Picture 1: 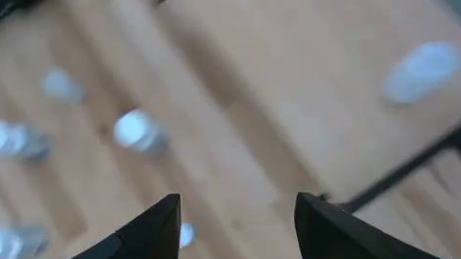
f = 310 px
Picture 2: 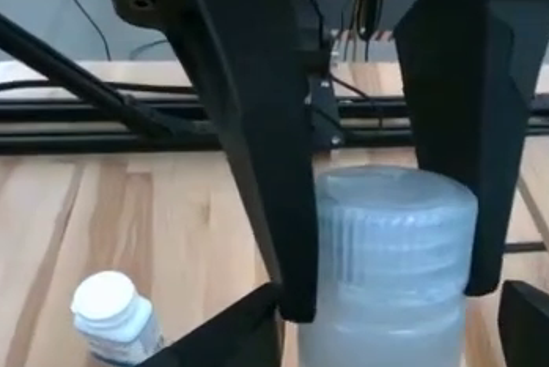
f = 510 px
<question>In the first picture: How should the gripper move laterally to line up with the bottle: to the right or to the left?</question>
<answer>Left</answer>
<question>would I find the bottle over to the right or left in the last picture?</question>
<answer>Right</answer>
